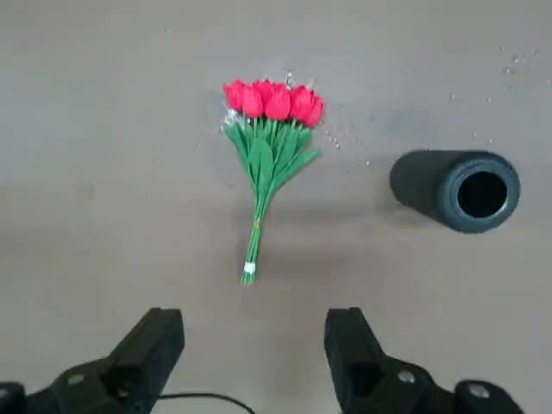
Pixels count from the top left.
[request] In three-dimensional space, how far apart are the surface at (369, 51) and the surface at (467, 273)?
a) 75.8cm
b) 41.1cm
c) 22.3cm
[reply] b)
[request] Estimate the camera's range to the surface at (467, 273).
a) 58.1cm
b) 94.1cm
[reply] a)
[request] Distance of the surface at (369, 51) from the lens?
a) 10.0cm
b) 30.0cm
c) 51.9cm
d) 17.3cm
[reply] c)
